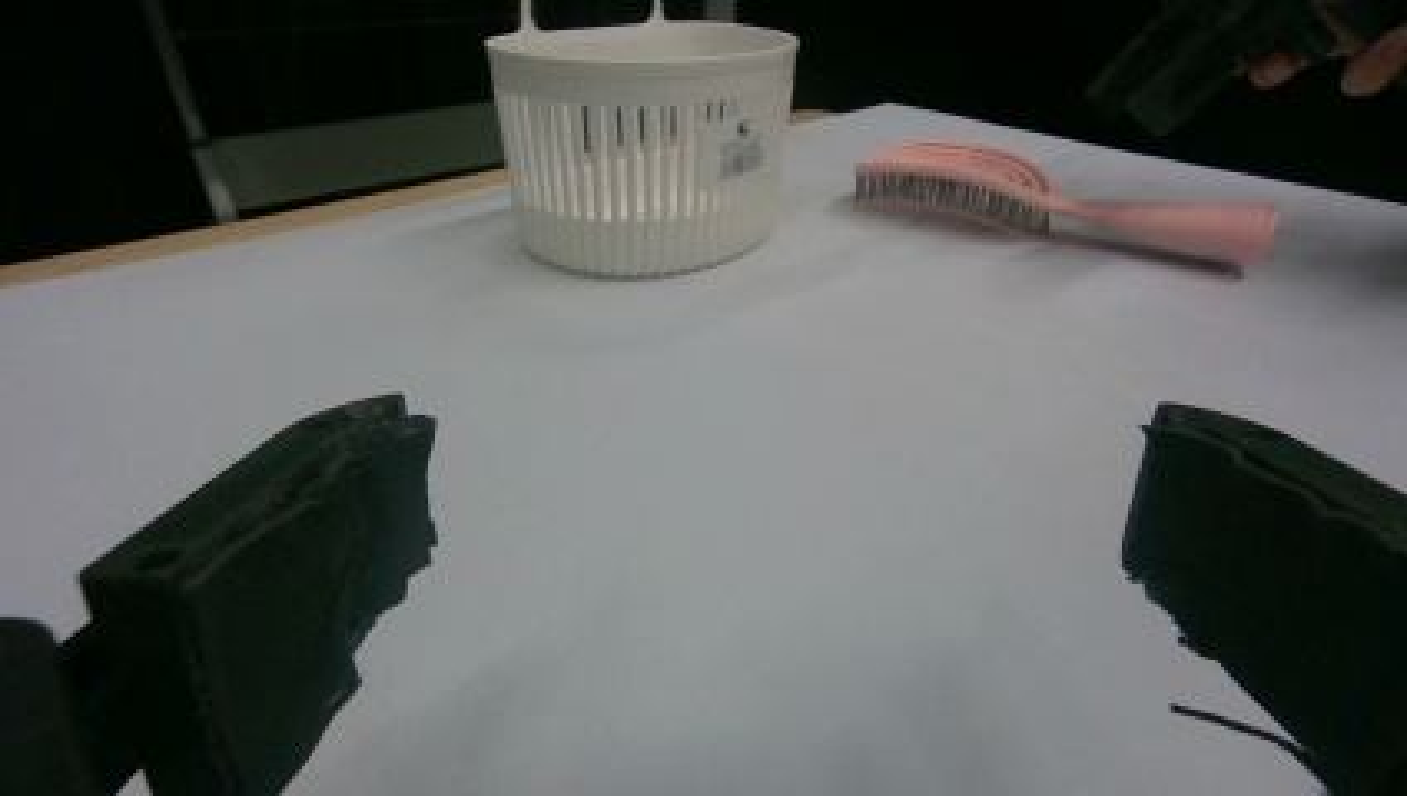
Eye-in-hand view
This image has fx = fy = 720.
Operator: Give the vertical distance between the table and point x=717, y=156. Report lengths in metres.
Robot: Its height is 0.06 m.
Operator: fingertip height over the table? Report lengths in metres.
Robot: The drop is 0.08 m.
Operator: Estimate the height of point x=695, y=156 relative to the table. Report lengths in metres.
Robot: Its height is 0.06 m.
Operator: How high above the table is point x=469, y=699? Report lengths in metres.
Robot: It's 0.00 m up.
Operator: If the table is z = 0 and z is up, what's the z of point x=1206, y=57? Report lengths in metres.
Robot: Its height is 0.11 m.
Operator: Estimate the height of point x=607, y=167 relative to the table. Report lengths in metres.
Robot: It's 0.06 m up.
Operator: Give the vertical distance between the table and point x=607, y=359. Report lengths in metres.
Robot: Its height is 0.00 m.
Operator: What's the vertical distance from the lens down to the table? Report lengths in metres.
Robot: It's 0.15 m up.
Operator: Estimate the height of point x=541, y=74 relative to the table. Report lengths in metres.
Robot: It's 0.10 m up.
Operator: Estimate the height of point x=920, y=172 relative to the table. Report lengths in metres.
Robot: It's 0.03 m up.
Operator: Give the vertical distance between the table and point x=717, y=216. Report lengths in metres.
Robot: Its height is 0.03 m.
